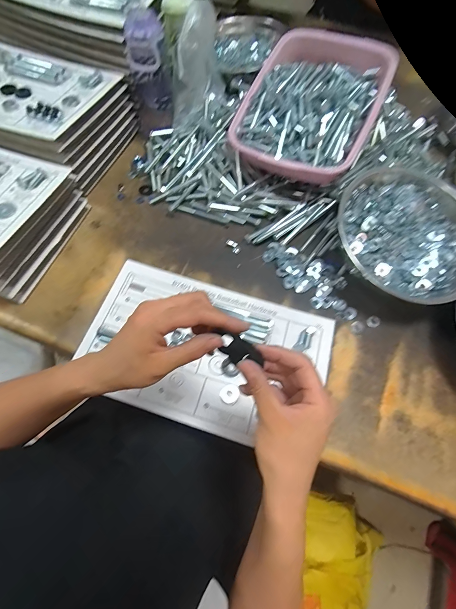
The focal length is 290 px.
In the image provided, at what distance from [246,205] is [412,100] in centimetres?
63.8

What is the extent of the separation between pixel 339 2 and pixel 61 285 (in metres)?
1.115

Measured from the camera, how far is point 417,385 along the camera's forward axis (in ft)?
1.511

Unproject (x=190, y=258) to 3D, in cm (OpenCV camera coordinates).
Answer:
(-7.0, -8.6, 54.5)

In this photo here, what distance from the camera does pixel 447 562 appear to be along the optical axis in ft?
2.988

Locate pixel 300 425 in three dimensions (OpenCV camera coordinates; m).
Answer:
(0.060, 0.099, 0.240)

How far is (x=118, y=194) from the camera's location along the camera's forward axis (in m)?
0.607

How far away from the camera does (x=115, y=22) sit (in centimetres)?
56.9

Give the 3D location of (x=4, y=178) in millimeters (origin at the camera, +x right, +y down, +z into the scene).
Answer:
(-367, -208, 481)

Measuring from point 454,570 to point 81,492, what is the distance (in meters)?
1.151

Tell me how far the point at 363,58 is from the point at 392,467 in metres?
0.736

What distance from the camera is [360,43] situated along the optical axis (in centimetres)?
58.3

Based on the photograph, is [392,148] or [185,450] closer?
[185,450]

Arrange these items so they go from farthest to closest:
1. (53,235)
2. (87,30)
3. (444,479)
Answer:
(87,30), (53,235), (444,479)

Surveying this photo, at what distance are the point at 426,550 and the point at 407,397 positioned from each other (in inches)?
36.46

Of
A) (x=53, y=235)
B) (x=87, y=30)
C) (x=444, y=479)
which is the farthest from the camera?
(x=87, y=30)

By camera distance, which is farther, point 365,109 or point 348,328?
point 365,109

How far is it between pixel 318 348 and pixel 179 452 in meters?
0.264

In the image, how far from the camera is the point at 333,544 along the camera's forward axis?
0.779m

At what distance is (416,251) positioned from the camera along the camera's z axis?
52.4 cm

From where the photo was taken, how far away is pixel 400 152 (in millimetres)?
602

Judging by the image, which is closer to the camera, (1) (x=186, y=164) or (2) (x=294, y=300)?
(2) (x=294, y=300)

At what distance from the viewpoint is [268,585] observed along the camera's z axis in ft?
0.857
